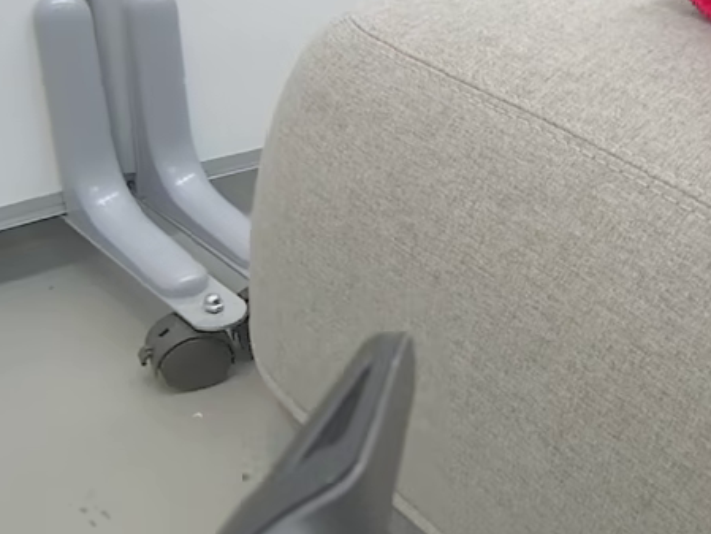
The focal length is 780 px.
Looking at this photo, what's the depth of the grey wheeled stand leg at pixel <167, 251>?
25.5 in
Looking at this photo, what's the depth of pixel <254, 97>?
30.3 in
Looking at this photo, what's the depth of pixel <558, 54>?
12.6 in
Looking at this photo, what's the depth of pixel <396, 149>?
13.3 in
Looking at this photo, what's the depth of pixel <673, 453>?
9.7 in
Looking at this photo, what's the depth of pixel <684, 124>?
10.8 in
